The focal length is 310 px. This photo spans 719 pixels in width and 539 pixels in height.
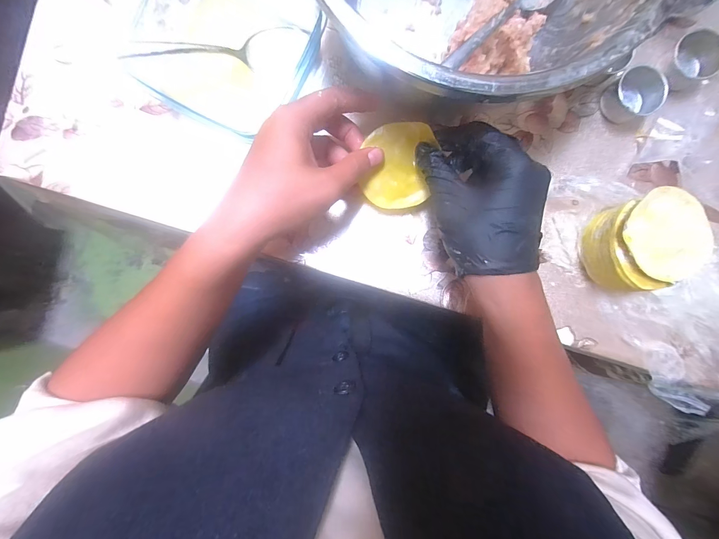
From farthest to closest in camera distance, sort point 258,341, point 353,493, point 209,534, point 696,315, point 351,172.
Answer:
point 258,341 → point 696,315 → point 351,172 → point 353,493 → point 209,534

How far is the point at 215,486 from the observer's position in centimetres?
15.9

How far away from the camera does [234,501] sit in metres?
0.15

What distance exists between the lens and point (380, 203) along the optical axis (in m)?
0.27

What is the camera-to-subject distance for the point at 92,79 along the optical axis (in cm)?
27.9

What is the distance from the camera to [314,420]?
19.1cm

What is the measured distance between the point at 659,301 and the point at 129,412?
1.517 ft

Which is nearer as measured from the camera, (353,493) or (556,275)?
(353,493)

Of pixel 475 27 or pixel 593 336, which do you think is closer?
pixel 475 27

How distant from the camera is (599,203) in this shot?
11.17 inches

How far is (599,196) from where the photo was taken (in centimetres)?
28.5

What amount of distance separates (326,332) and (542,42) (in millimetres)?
379

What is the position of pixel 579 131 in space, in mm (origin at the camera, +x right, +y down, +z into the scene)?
(209, -131, 297)

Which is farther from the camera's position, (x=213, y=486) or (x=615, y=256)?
(x=615, y=256)

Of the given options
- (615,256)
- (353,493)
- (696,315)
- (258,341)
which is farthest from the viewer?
(258,341)

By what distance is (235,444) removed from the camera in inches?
7.05

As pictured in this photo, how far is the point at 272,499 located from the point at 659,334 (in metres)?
0.36

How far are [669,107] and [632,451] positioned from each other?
52.74 inches

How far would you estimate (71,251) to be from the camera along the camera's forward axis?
3.219ft

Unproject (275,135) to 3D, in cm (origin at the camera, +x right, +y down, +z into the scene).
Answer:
(-5.6, -8.9, 20.8)

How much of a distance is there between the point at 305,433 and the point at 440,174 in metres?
0.20

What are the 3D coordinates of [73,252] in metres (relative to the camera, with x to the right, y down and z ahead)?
(-0.901, -0.053, 0.985)

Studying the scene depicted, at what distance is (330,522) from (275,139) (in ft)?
0.74
